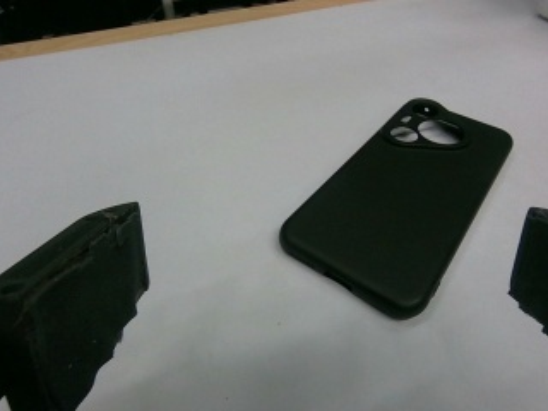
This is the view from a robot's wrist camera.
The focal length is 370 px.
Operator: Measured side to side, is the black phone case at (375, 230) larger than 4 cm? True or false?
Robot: True.
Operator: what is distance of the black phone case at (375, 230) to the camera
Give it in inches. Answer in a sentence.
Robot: The black phone case at (375, 230) sits 7.3 in from the camera.
